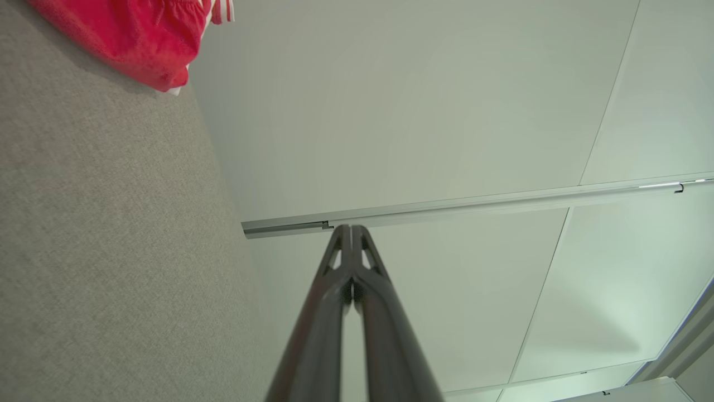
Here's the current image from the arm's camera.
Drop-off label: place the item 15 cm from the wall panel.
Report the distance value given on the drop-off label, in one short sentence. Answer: The label says 15 cm.
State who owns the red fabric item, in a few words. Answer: Can't tell from the photo
At what distance from the camera does the spot at <573, 322> appear, in inches? Tell me briefly. Answer: The spot at <573, 322> sits about 40.0in away.
closer to camera: the garment at <140, 38> or the spot at <446, 209>? Tell me briefly. Answer: The garment is closest.
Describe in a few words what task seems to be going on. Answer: Possibly picking up cloth
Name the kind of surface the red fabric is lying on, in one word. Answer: Carpet
